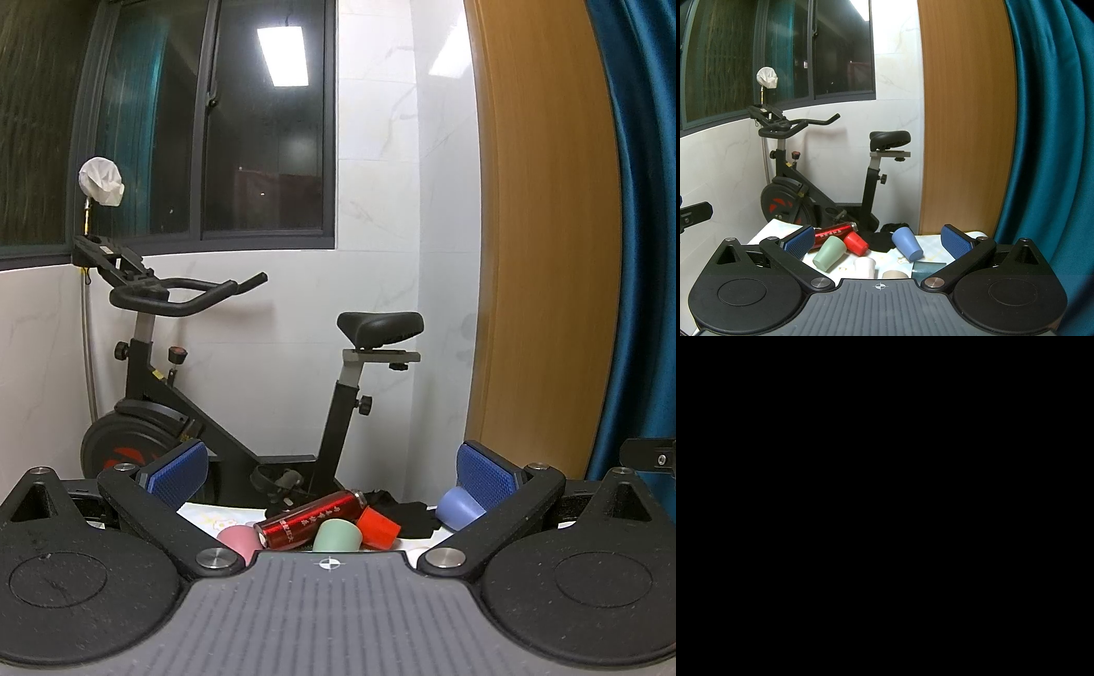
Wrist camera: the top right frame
Query: How far back from the lens is the red metal bottle located at (x=835, y=232) in millimeters? Leave out the unit.
Result: 623
Query: Can you tell how far the wooden panel located at (x=964, y=129) is from the camera in millimeters? Leave out the unit.
Result: 541
Query: the red cup located at (x=856, y=242) or the dark teal cup located at (x=927, y=269) nearer to camera
Result: dark teal cup
Query: Please tell me the depth of the blue cup located at (x=908, y=244) as seen from the camera. (in millimeters) Leave out the unit.
Result: 570
Query: what is distance of the black cloth located at (x=884, y=238) to the camera
(in millimeters) Leave out the unit.
Result: 655
Query: Which is at a greater distance from the camera, the exercise bike located at (x=815, y=191) or the small white table located at (x=884, y=261)?
Result: exercise bike
Query: Report the depth value at the green cup located at (x=829, y=254). (in millimeters) Leave out the unit.
Result: 530
Query: What's the as-the-crow-flies distance from the wooden panel located at (x=964, y=129) to the white cup located at (x=865, y=267) in millimeters? Leave out the unit.
Result: 494
